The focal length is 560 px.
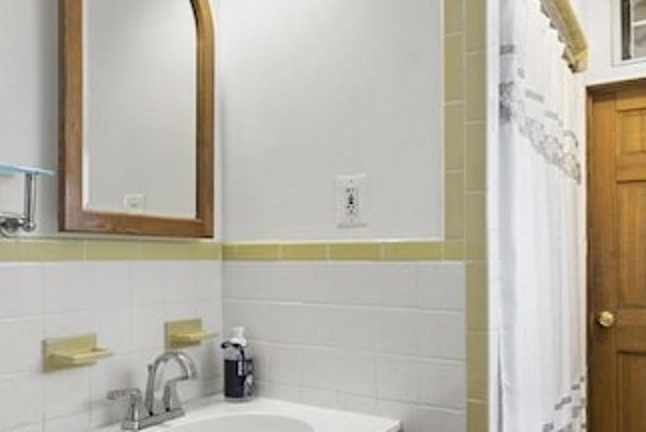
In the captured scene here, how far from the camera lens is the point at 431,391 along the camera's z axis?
142cm

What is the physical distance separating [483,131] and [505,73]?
0.21 m

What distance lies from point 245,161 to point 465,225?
73cm

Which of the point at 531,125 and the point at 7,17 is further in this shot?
the point at 531,125

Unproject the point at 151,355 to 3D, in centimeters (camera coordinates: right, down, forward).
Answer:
(-48, 39, 153)

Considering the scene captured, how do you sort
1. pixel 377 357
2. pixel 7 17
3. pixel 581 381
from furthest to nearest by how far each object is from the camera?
1. pixel 581 381
2. pixel 377 357
3. pixel 7 17

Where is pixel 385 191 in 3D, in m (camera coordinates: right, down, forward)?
(0.17, -0.06, 1.53)

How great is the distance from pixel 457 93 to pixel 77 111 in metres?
0.93

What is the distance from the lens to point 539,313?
1661 millimetres

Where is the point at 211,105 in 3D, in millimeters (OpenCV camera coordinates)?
(-343, -334, 1745)

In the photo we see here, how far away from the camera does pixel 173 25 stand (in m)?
1.66

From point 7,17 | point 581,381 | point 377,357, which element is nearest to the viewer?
point 7,17

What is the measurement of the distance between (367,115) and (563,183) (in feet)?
3.12

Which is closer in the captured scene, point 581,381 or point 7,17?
point 7,17

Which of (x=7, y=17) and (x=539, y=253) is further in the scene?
(x=539, y=253)

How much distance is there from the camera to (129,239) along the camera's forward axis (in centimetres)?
150

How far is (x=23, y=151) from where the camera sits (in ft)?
4.19

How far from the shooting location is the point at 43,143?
4.32 feet

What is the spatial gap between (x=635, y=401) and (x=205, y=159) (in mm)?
2355

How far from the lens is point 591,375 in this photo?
277cm

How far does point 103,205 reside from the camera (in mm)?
1411

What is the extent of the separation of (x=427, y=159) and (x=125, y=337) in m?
0.92

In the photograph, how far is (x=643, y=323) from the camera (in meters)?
2.68
